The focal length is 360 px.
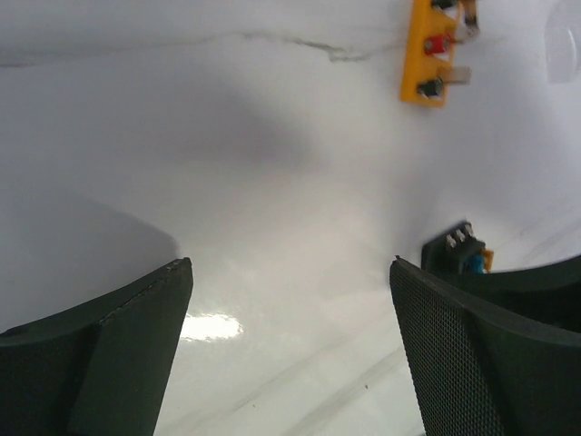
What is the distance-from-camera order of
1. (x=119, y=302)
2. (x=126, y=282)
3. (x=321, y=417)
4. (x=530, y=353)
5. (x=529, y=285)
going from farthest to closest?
(x=321, y=417) > (x=529, y=285) > (x=126, y=282) > (x=119, y=302) > (x=530, y=353)

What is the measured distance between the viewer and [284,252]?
0.190 meters

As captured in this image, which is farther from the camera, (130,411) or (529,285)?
(529,285)

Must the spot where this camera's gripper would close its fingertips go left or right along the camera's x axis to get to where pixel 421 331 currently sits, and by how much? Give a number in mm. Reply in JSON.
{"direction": "right", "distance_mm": 48}

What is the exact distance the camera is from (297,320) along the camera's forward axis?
210 millimetres

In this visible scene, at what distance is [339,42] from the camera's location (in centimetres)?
17.8

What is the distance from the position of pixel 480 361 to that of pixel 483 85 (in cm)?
26.5

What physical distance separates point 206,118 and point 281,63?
4.5cm

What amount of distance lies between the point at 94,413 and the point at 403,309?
102mm

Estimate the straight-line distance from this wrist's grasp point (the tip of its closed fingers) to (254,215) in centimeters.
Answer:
3.2

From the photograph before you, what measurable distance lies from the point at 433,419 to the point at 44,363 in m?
0.102

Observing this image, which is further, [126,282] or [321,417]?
[321,417]

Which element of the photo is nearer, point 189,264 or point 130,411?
point 130,411

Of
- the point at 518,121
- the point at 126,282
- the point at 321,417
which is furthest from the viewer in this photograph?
the point at 518,121

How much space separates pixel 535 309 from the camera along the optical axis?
18.2 cm

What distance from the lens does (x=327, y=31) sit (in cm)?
17.2

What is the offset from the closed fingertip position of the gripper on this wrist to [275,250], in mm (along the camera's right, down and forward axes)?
(-2, -2, 36)

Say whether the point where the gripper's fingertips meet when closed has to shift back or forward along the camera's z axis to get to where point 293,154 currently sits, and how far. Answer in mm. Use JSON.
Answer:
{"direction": "forward", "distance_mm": 28}

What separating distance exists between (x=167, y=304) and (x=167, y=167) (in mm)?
54

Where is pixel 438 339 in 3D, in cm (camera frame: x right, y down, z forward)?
(4.2, 3.4, 10.1)

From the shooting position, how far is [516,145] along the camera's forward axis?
1.131 ft

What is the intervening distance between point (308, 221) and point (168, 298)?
0.301ft

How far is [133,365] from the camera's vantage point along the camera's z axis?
99mm

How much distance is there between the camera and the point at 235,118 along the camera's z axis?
154 mm

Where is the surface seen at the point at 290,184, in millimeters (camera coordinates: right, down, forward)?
(0, -18, 181)

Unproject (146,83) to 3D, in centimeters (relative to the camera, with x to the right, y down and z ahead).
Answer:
(-5.3, -5.0, 12.9)

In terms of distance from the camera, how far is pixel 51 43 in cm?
11.0
